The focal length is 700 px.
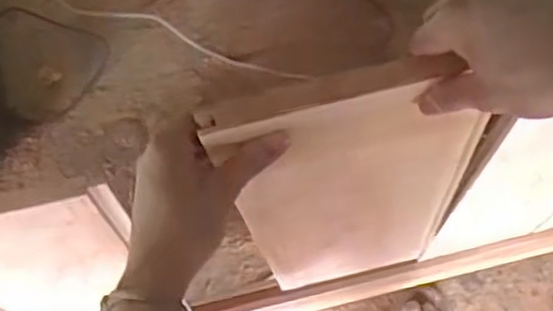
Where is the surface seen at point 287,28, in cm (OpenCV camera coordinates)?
(2.5, -29.2, 159.8)

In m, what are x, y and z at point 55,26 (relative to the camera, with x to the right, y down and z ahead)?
(-0.465, -0.270, 1.458)

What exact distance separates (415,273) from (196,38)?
70.0 cm

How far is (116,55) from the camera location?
1525mm

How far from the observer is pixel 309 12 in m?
1.524

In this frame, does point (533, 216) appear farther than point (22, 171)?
No

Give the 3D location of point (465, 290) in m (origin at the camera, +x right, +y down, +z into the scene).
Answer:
(0.371, 0.266, 1.388)

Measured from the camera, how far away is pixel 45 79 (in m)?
1.484

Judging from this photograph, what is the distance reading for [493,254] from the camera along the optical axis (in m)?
1.243

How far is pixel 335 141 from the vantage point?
56.2 centimetres

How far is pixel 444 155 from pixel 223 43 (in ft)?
3.371

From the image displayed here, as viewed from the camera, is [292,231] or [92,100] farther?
[92,100]

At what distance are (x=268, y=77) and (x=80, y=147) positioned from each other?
1.405 ft

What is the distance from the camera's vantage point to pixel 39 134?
4.810 ft

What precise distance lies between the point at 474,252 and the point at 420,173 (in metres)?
0.651

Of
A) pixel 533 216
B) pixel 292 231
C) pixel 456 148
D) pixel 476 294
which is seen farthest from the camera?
pixel 476 294

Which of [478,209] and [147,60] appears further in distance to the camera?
[147,60]

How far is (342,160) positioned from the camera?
0.606 meters

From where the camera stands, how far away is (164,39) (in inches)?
60.37

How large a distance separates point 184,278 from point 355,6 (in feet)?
3.755

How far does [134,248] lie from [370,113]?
0.189 m

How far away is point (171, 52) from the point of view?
1538mm

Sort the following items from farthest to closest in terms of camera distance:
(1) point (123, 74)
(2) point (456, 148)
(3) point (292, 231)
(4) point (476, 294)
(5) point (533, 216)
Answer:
(1) point (123, 74) → (4) point (476, 294) → (5) point (533, 216) → (3) point (292, 231) → (2) point (456, 148)
